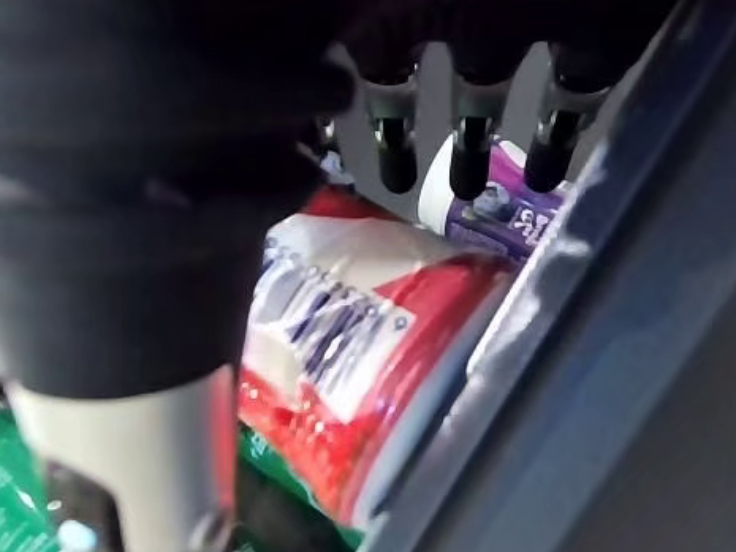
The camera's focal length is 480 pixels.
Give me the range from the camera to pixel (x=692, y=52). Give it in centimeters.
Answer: roughly 7.2 cm
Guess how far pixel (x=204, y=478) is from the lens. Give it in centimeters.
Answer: roughly 6.9 cm
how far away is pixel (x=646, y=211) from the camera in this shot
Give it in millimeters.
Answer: roughly 77 mm
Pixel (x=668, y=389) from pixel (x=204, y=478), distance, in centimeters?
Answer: roughly 7.9 cm
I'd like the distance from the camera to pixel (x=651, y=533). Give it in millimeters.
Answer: roughly 90 mm
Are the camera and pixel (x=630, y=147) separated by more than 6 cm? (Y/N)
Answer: Y
